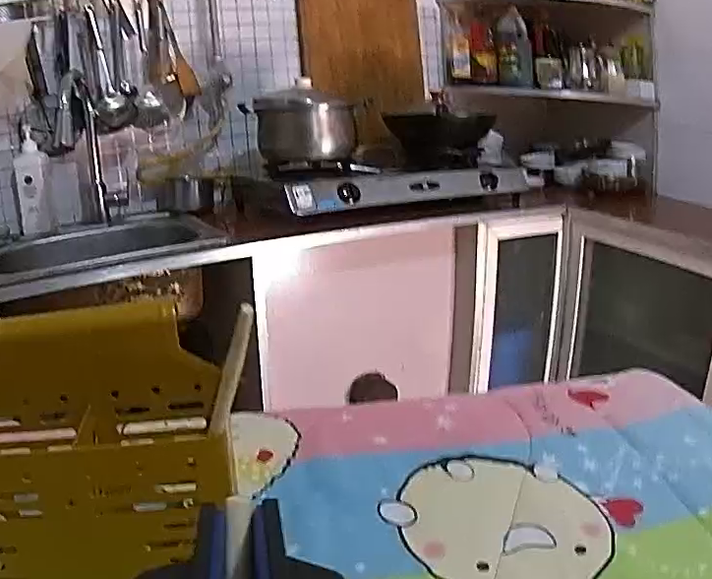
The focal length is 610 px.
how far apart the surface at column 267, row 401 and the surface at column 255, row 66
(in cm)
It's about 94.2 cm.
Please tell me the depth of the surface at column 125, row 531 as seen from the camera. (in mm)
Approximately 240 mm.
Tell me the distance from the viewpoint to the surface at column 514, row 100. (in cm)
The surface at column 514, row 100 sits about 206.6 cm away.
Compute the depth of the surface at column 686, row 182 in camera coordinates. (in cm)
Close to 178.8 cm.
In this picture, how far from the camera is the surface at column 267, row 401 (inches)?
It's about 51.1 in away.
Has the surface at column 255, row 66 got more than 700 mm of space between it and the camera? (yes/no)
Yes
